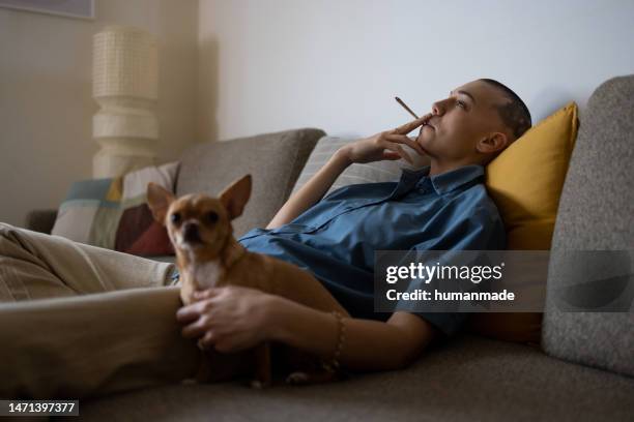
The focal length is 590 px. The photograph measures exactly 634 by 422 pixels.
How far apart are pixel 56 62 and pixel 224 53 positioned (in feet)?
2.82

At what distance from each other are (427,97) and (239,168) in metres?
0.80

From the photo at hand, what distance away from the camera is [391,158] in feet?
4.54

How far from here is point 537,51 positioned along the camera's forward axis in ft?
4.83

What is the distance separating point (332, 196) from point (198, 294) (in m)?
0.66

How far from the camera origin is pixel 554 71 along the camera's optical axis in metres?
1.43

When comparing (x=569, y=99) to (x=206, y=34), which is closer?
(x=569, y=99)

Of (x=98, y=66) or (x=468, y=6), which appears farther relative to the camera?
(x=98, y=66)

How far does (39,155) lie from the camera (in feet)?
9.97

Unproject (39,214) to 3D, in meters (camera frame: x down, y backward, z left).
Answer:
(0.02, -2.59, 1.22)

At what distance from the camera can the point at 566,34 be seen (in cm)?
140

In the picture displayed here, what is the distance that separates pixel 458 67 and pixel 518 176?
637 millimetres

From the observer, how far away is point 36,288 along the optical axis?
104cm

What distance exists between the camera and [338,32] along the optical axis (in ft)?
7.48

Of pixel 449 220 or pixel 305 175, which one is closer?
pixel 449 220

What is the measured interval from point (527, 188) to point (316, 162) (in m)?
0.84

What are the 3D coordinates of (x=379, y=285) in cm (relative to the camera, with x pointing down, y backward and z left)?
(14, -109, -12)

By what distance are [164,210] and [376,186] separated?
0.70 meters

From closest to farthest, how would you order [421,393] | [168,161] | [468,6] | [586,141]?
[421,393] → [586,141] → [468,6] → [168,161]

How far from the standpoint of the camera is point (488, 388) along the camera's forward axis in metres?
0.86

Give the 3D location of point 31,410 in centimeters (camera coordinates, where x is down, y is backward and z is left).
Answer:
(24, -72, 35)

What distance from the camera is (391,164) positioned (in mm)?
1543

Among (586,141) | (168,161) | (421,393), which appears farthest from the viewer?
(168,161)
